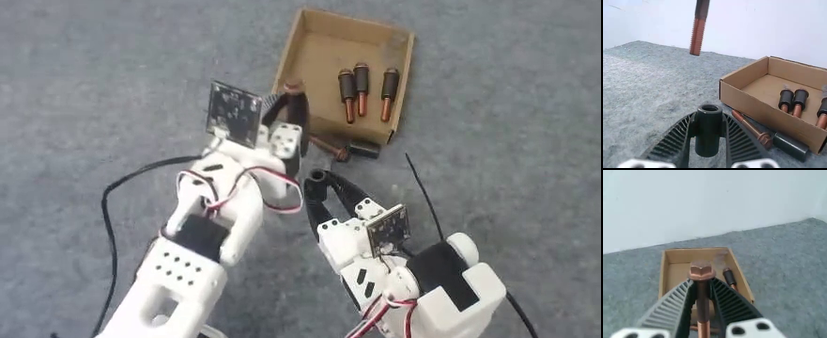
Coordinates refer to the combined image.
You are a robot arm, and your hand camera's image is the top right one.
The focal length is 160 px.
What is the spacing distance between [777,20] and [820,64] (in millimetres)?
143

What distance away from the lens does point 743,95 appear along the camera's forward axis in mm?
223

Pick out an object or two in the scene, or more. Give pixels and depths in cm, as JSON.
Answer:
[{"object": "loose black sleeve", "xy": [790, 147], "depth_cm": 17.5}, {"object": "loose bolt", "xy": [751, 127], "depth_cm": 20.0}, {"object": "upright black sleeve", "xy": [707, 131], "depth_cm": 11.3}]

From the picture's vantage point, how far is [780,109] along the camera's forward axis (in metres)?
0.245

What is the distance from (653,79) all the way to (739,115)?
0.213 metres

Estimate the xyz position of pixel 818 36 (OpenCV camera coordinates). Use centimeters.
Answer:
(21.8, -10.5, 34.7)

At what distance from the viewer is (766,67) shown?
0.333m

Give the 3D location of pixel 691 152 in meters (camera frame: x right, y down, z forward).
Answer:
(-0.032, 0.080, 0.185)

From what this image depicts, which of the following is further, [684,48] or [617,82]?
[684,48]

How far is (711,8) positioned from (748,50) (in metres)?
0.154

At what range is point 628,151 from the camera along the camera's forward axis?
18.7 centimetres

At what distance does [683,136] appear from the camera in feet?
0.306

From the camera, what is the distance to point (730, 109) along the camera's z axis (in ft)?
0.816

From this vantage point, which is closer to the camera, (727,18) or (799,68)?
(799,68)

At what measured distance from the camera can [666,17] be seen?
520 millimetres

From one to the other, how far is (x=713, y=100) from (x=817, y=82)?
18.9 cm

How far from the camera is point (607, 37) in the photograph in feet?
2.401

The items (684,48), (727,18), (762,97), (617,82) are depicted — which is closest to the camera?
(762,97)
